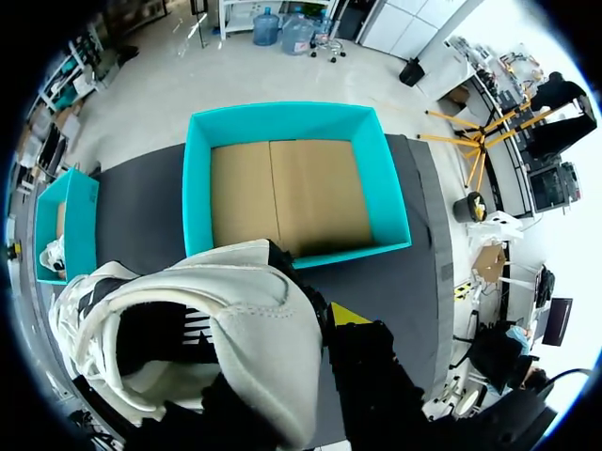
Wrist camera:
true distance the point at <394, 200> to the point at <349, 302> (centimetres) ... 24.7
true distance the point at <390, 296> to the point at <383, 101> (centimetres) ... 186.1
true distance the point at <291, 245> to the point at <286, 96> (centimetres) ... 145.4
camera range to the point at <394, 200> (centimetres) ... 35.2
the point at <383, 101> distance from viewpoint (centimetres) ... 153.7
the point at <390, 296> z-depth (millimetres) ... 458
